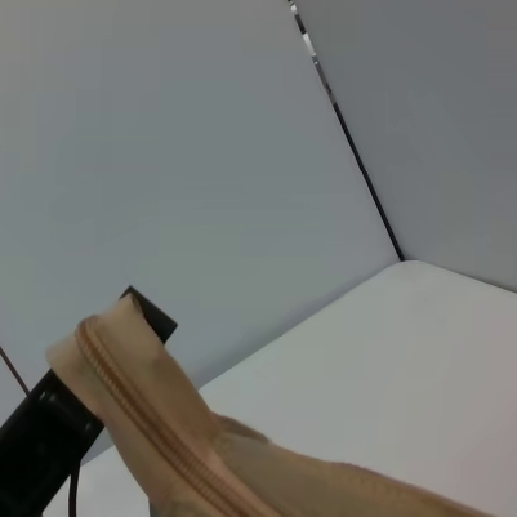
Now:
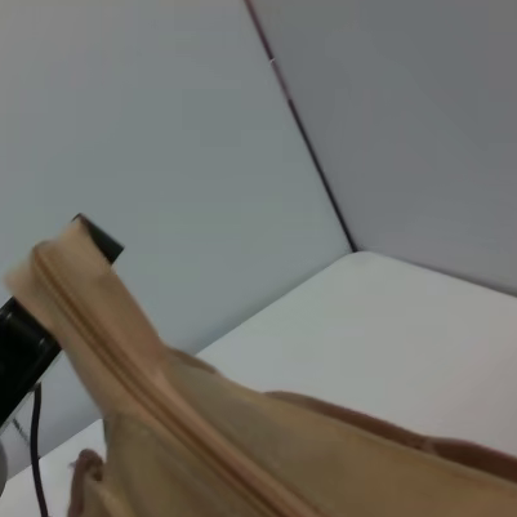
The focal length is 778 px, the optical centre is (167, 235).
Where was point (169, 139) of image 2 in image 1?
[210, 144]
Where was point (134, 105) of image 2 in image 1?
[175, 108]
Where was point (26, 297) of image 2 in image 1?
[70, 375]
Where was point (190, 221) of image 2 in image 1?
[230, 227]
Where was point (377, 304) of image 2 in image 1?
[426, 318]
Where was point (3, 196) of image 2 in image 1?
[40, 202]
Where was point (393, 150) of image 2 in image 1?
[447, 158]
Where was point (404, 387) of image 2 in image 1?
[457, 410]
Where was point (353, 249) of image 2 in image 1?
[401, 257]
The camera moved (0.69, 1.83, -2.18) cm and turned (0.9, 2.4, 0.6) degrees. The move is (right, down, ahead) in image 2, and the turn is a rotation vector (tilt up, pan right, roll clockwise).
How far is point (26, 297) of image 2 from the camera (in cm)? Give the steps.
Same point in image 1: (70, 375)
Lens distortion: small
Without the rotation = (70, 375) rotated by (-0.9, -2.4, -0.6) degrees = (38, 390)
Parallax in y = 390 - 297 = 93 px
Pixels from centre = 390 - 235 = 155 px
Depth = (focal length * move down - pixels from centre * move ahead) / parallax = (778 * 1.83 - 155 * (-2.18)) / 93 = (1423.74 - (-337.9)) / 93 = 1761.64 / 93 = 18.9 cm
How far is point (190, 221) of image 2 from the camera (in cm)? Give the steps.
Same point in image 1: (230, 227)
Lens distortion: small
Without the rotation = (230, 227) rotated by (-0.9, -2.4, -0.6) degrees = (197, 239)
Parallax in y = 239 - 221 = 18 px
Pixels from centre = 239 - 235 = 4 px
Depth = (focal length * move down - pixels from centre * move ahead) / parallax = (778 * 1.83 - 4 * (-2.18)) / 18 = (1423.74 - (-8.72)) / 18 = 1432.46 / 18 = 79.6 cm
